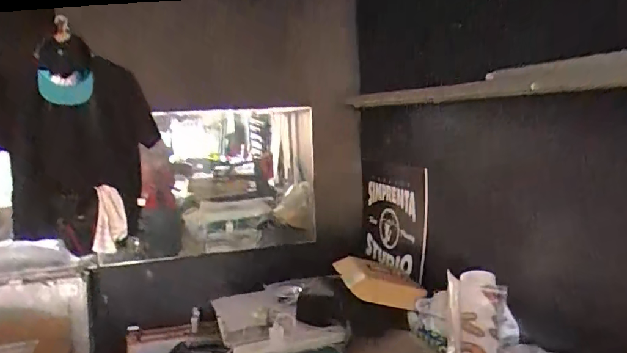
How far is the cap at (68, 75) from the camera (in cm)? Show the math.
Edge pixels: (72, 35), (71, 106)
Real size ≈ 25.7 cm
Size in pixels = √((72 - 71)² + (106 - 35)²) = 71 px
Focal length ≈ 470 px
Distance = focal length · real size / size in pixels = 470 · 25.7 / 71 = 170.1 cm
